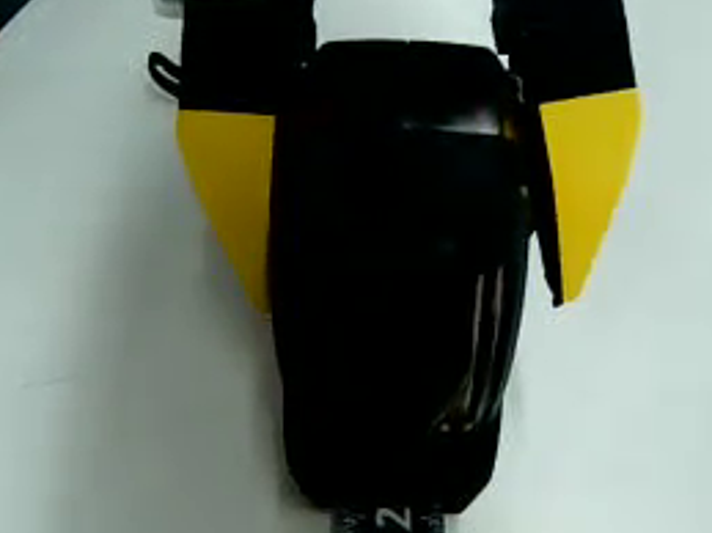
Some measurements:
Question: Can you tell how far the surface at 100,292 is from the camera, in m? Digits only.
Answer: 0.184

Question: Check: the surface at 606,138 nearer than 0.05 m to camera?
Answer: No.

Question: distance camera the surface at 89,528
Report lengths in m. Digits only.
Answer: 0.132

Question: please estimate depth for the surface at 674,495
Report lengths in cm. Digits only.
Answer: 12.4

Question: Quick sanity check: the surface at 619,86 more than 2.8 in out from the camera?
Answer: Yes.

